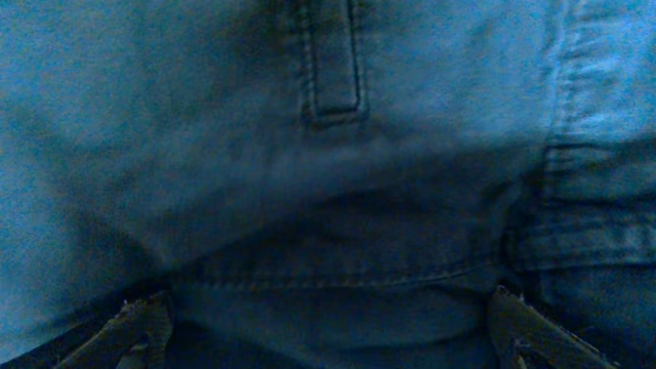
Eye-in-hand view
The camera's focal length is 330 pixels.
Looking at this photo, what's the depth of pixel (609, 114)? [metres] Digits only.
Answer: 0.093
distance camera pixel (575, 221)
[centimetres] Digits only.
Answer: 9.8
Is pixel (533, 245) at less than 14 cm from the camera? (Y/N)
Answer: Y.
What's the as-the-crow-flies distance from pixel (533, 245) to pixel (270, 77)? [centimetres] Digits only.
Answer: 9.1
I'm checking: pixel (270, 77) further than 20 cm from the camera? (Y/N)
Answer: N.
